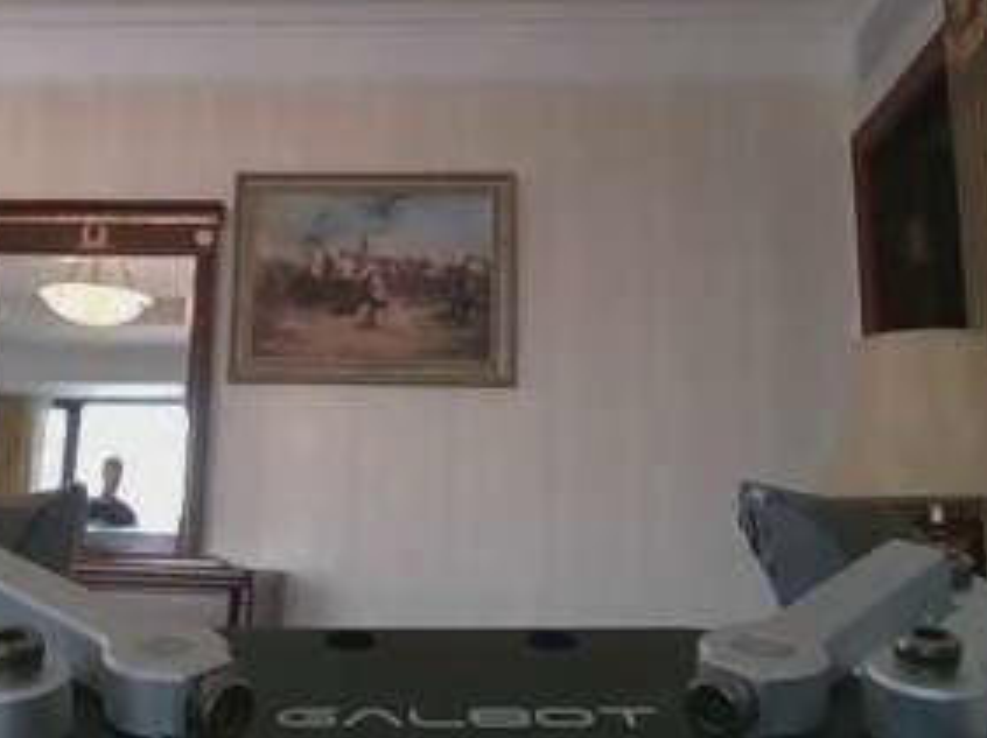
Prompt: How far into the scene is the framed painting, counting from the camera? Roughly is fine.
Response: It's roughly 382 centimeters from the lens.

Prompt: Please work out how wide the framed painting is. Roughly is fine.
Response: About 78 centimeters.

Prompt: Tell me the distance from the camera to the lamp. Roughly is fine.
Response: About 225 centimeters from the camera.

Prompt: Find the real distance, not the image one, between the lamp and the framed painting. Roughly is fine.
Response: roughly 183 centimeters

